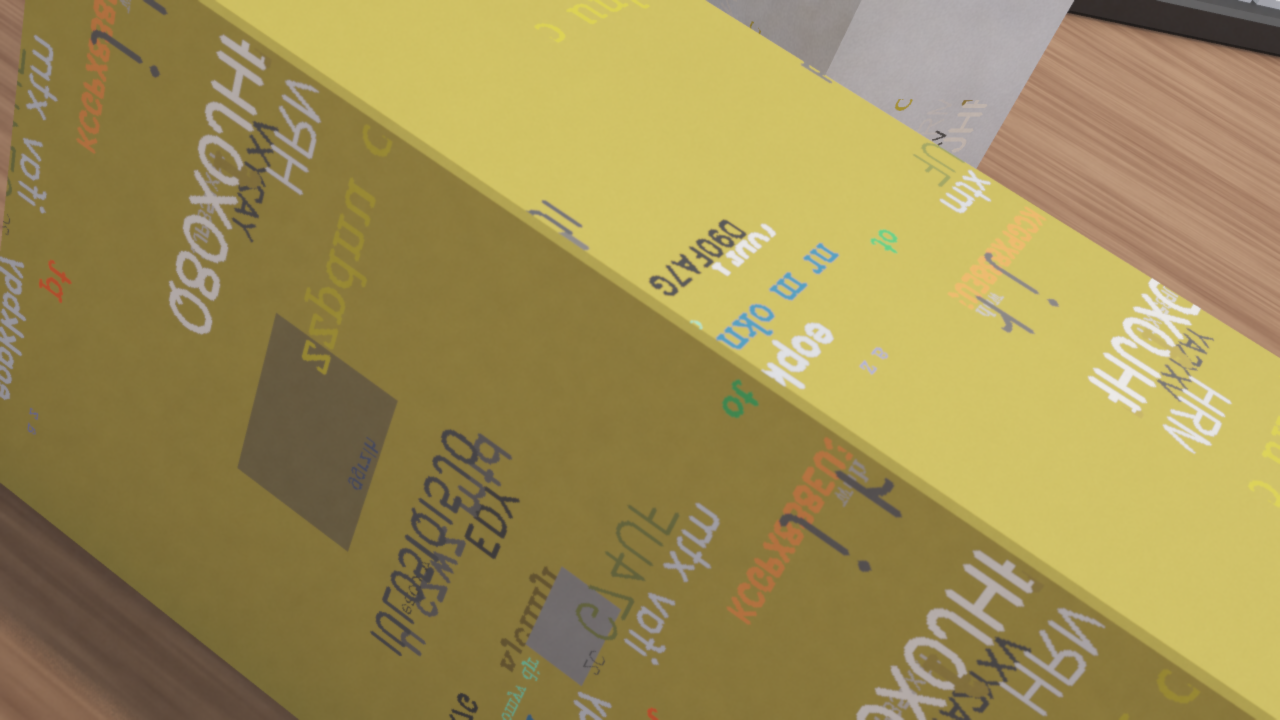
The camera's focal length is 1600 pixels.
Input: Between the spot at <560, 478> and the spot at <0, 211>, what's closest to the camera? Use a full sentence.
Output: In this photo, of the spot at <560, 478> and the spot at <0, 211>, the one closer to the camera is the spot at <560, 478>.
Input: Between the spot at <316, 403> and the spot at <845, 381>, what's closest to the camera? Use a full sentence.
Output: In this photo, of the spot at <316, 403> and the spot at <845, 381>, the one closer to the camera is the spot at <845, 381>.
Input: Between the spot at <706, 519> and the spot at <1034, 80>, what's closest to the camera? Use a full sentence.
Output: In this photo, of the spot at <706, 519> and the spot at <1034, 80>, the one closer to the camera is the spot at <706, 519>.
